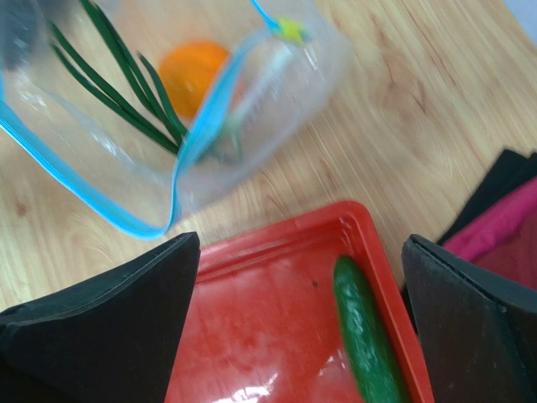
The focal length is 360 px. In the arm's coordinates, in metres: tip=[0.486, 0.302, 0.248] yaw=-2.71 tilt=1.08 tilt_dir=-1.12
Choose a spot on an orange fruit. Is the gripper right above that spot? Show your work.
Orange fruit: at (192, 74)
Where the gripper would land: (310, 260)
Gap right in the picture ≈ -0.117 m
Gap up in the picture ≈ 0.187 m
Picture right, in the arm's axes = (cos(yaw), sin(yaw)) = (cos(-2.71), sin(-2.71)) = (-0.908, -0.418)
Picture up, in the arm's axes = (-sin(yaw), cos(yaw)) = (0.418, -0.908)
Move = gap right × picture right + gap up × picture up = -0.117 × (-0.908, -0.418) + 0.187 × (0.418, -0.908) = (0.184, -0.121) m
Target = tip + move = (0.486, 0.302) + (0.184, -0.121) = (0.670, 0.181) m
Distance to move = √(0.184² + (-0.121)²) = 0.220 m
Lined up (within 0.02 m)? 0.220 ≥ 0.02, so no
